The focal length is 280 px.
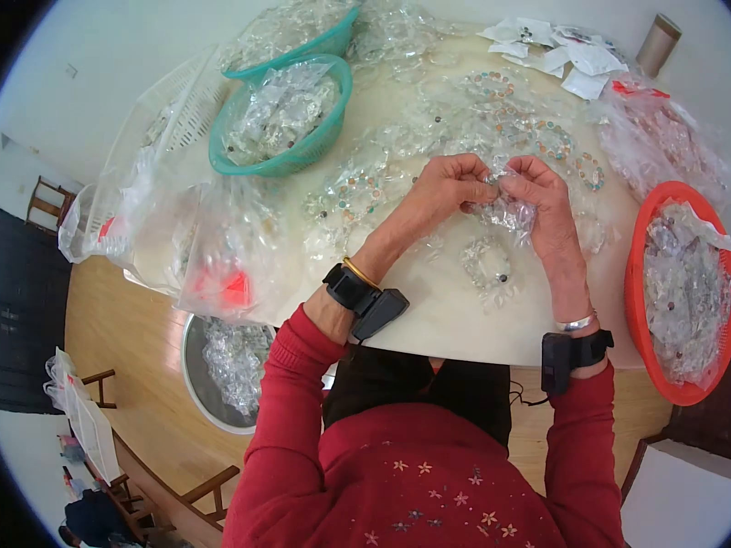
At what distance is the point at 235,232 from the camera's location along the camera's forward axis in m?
0.390

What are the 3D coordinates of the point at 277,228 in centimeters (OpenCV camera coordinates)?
(-13.0, -6.6, 39.6)

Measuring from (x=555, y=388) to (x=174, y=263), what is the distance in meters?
0.595

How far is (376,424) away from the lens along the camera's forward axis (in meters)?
0.359

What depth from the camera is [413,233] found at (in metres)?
0.283

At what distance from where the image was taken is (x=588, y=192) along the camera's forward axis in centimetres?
29.2

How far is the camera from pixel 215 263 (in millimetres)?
395

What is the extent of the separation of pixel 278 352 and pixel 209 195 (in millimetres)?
238

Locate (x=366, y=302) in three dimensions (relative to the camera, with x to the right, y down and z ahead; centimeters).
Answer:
(0.1, 3.2, 31.4)

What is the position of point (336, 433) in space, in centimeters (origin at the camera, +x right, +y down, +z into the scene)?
(-4.8, 23.8, 37.0)

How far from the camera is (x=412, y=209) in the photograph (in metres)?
0.271

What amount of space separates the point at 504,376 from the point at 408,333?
325 millimetres

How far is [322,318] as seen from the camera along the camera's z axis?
0.984 feet

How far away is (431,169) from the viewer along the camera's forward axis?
268mm

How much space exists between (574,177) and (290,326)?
427mm

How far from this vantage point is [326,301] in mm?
301

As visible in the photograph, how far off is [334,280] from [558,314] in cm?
25.5

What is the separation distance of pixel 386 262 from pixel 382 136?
0.675 feet
